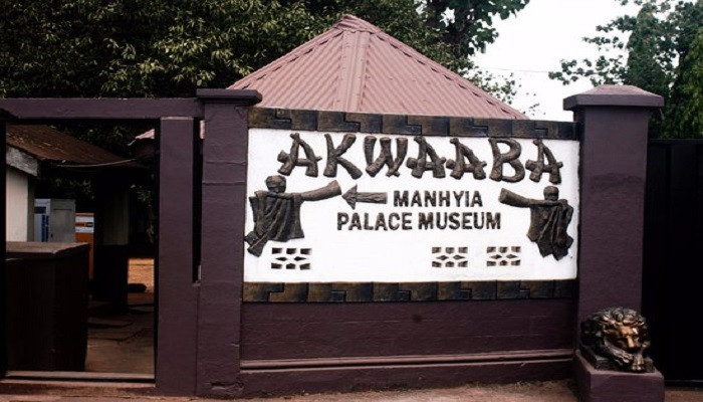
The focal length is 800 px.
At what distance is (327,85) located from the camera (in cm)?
980

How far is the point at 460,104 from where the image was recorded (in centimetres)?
1018

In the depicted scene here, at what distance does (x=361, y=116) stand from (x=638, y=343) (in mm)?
2893

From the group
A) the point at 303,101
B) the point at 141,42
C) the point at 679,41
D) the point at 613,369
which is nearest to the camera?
the point at 613,369

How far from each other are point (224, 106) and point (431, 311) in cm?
248

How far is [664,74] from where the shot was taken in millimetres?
24688

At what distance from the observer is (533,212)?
7109 millimetres

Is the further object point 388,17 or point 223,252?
point 388,17

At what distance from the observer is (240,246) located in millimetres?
6574

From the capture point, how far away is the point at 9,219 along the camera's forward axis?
9.75m

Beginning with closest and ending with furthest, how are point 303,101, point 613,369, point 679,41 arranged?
point 613,369 < point 303,101 < point 679,41

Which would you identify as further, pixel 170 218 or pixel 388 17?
pixel 388 17

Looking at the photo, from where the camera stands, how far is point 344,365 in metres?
6.74

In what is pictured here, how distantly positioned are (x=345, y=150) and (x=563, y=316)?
97.2 inches

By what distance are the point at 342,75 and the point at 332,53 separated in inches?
30.4

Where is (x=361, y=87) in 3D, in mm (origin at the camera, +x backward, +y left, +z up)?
(-9602, -115, 1357)

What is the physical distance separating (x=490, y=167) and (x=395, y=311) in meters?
1.52

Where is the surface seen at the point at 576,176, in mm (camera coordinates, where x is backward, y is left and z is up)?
(-7137, -2013, 220)

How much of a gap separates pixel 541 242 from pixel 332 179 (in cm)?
196

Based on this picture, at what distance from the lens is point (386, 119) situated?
22.5ft

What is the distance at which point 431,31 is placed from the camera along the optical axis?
19.5m

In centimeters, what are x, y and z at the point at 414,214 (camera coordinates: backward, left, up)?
(-693, -54, -12)

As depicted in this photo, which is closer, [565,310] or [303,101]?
[565,310]
